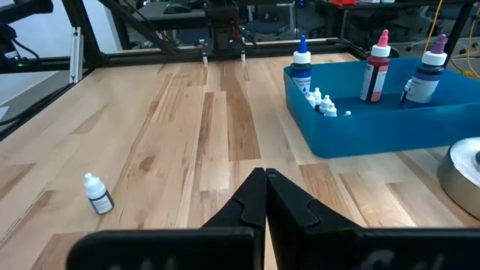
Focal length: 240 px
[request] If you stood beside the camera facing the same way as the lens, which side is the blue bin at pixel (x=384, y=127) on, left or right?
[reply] right
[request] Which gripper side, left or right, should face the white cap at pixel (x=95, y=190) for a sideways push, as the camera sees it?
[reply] left
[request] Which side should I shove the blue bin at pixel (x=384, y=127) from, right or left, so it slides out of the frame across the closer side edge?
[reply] left
